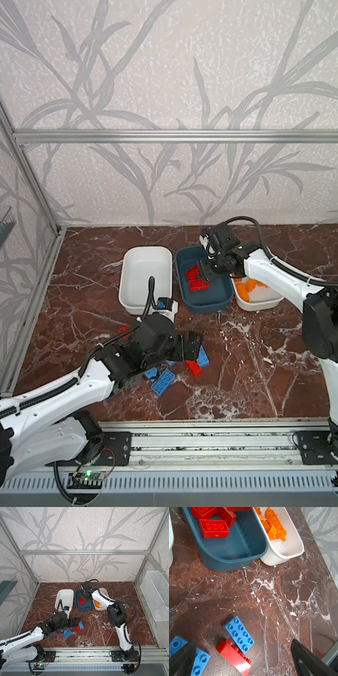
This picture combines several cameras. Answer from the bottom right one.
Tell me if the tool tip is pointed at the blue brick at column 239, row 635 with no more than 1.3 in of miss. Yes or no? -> No
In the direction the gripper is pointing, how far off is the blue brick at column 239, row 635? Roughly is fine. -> Roughly 7 cm
